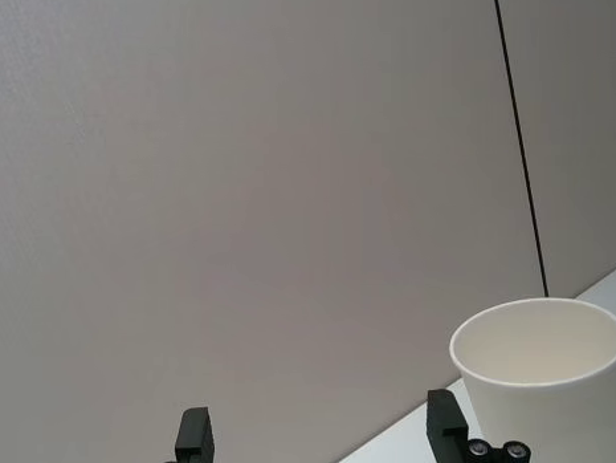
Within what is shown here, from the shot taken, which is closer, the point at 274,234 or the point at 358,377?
the point at 274,234

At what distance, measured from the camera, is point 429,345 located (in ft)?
1.404

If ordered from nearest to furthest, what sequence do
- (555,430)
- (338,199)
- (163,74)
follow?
(555,430) → (163,74) → (338,199)

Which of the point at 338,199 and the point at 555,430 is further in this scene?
the point at 338,199

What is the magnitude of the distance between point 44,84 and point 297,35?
0.515 feet

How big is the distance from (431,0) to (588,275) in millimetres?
314

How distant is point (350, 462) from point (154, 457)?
151 millimetres

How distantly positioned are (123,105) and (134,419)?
18.7 cm

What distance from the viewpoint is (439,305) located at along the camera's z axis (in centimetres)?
42.8

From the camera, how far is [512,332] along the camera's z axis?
1.059 feet

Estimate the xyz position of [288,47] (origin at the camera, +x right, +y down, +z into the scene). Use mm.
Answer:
(-13, -119, 339)

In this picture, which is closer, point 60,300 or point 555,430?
point 555,430

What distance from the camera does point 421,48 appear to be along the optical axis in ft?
1.289

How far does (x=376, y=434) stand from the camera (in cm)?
41.1

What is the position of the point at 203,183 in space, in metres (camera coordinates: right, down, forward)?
(-0.064, -0.029, 0.320)

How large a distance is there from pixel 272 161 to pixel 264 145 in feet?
0.038

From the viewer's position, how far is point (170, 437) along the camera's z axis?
32.5cm

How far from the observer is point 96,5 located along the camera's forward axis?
11.08 inches

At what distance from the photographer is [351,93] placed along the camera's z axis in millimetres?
367

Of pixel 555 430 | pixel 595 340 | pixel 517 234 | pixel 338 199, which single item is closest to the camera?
pixel 555 430

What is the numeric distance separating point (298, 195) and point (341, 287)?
0.075m

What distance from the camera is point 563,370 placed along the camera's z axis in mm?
310

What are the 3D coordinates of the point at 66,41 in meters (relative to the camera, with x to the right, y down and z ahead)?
(-0.128, -0.101, 0.276)
